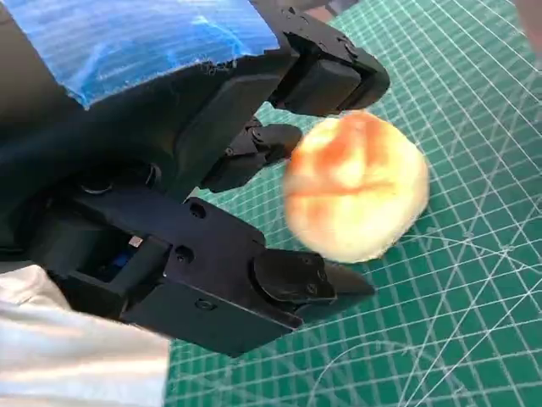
Need to know the nearer one: the spot at pixel (476, 387) or the spot at pixel (266, 229).
the spot at pixel (476, 387)
